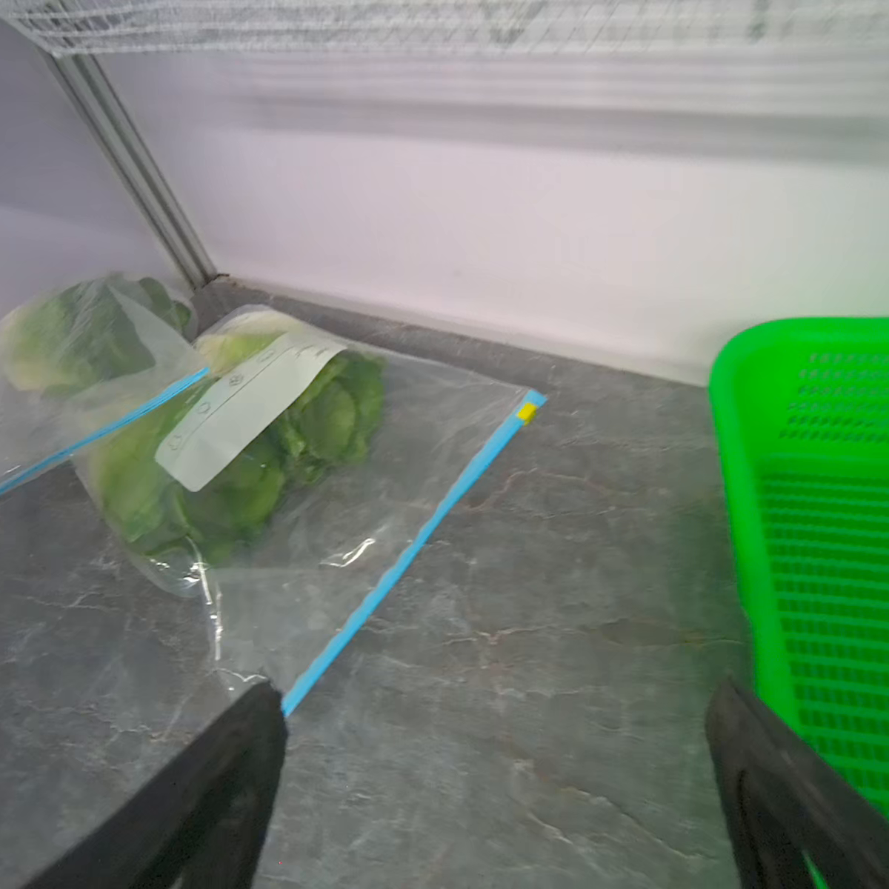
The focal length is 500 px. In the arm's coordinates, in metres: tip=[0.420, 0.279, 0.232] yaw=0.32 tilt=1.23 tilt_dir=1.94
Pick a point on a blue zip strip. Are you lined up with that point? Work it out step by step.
Blue zip strip: at (512, 424)
Going straight down, the gripper lands at: (550, 854)
Gap right in the image ≈ -0.015 m
Gap up in the image ≈ 0.273 m
Image right, in the arm's axes = (cos(yaw), sin(yaw)) = (cos(0.32), sin(0.32)) = (0.949, 0.315)
Image up, in the arm's axes = (-sin(yaw), cos(yaw)) = (-0.315, 0.949)
Move = gap right × image right + gap up × image up = -0.015 × (0.949, 0.315) + 0.273 × (-0.315, 0.949) = (-0.100, 0.254) m
Goal = tip + move = (0.420, 0.279) + (-0.100, 0.254) = (0.320, 0.533) m
Distance to move = √((-0.100)² + 0.254²) = 0.273 m
Lined up (within 0.02 m)? 0.273 ≥ 0.02, so no
